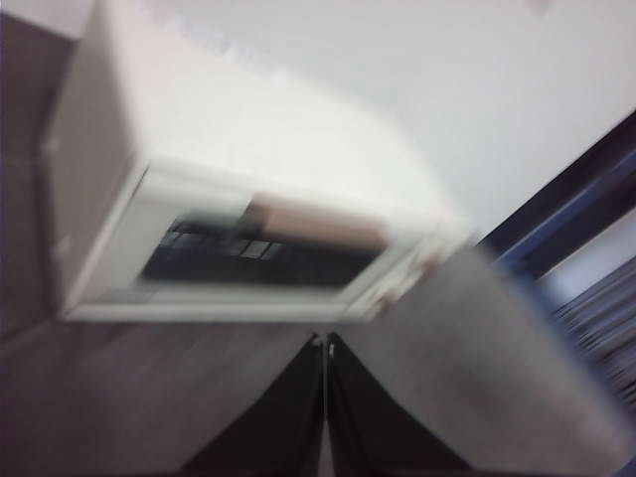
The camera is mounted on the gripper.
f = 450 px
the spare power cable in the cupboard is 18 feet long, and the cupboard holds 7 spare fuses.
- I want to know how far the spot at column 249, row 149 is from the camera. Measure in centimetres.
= 31.9
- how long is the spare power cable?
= 18 feet
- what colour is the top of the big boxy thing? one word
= white
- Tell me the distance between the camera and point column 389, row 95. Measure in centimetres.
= 90.0
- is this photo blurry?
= yes, the photo is blurry.
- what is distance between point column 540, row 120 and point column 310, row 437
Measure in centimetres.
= 121.9
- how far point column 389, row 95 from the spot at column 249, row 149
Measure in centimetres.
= 64.8
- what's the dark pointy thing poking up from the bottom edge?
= the gripper's fingers
